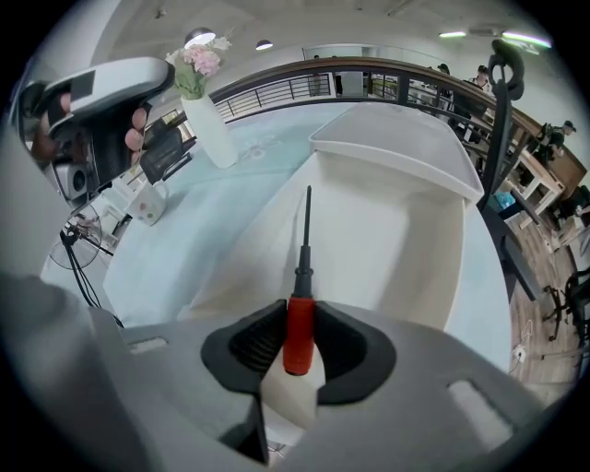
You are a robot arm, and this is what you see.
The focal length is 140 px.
- the screwdriver at 297,325 camera distance (millimeters): 100
- depth at the point at 194,229 (millimeters): 223
- the point at 250,162 z distance from camera (millimeters): 310
- the point at 275,165 / the point at 194,229 distance (millimeters): 205
- the point at 275,165 range from camera (millimeters): 280
- the point at 402,218 depth value (millimeters): 141
- true distance the point at 354,194 to the point at 250,162 (millimeters): 266
